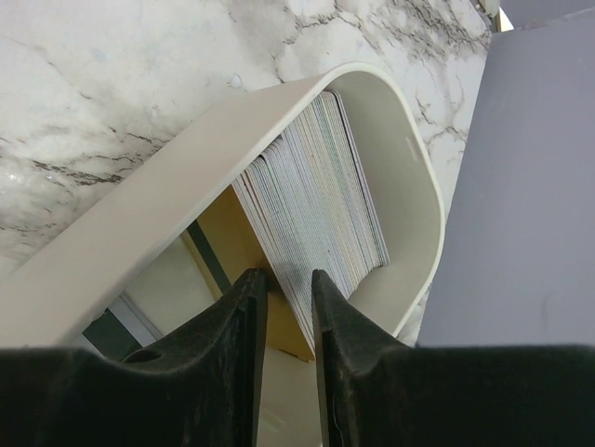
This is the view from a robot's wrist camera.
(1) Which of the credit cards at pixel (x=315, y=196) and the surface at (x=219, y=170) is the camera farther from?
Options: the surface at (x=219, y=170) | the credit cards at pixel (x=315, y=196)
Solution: the credit cards at pixel (x=315, y=196)
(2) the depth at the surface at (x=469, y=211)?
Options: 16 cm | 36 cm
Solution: 36 cm
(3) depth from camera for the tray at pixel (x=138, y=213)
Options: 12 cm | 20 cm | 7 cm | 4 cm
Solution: 12 cm
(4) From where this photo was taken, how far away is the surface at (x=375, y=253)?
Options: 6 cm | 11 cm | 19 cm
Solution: 19 cm
